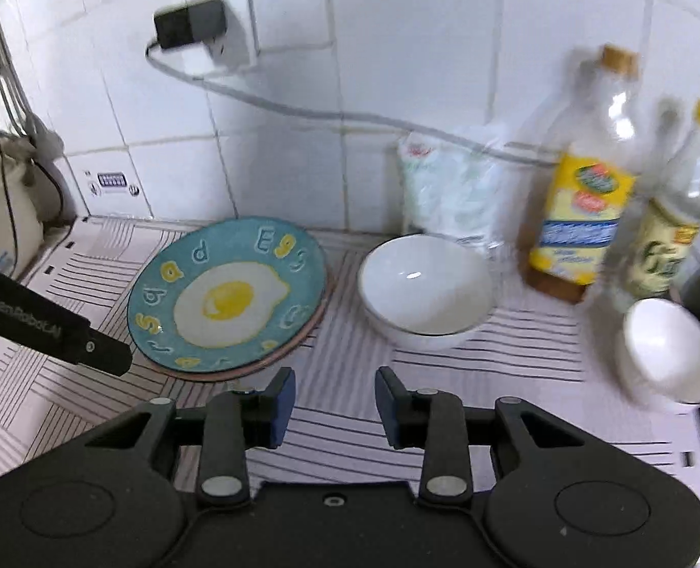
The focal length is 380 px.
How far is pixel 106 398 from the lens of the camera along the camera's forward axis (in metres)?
0.304

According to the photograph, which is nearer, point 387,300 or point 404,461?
point 404,461

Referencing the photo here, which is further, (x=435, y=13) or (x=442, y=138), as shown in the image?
(x=442, y=138)

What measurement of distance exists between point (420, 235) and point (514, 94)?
0.172m

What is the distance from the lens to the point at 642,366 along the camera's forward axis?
23.4 centimetres

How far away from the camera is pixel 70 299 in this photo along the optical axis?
404 mm

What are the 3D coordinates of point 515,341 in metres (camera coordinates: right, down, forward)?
(0.156, 0.054, 0.330)

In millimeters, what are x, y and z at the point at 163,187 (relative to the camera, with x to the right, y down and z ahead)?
(-261, -137, 475)

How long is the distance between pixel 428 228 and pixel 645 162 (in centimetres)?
26.6

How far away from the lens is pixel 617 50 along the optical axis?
201 millimetres

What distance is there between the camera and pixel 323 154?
0.403m

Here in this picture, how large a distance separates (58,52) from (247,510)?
58.3 cm

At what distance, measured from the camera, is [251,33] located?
307 mm

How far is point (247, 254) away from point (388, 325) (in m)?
0.189

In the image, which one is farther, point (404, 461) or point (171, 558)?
point (404, 461)

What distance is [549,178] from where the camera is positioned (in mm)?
357

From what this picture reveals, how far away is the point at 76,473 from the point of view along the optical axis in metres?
0.048

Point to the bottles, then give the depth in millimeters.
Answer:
[582, 228], 303 millimeters
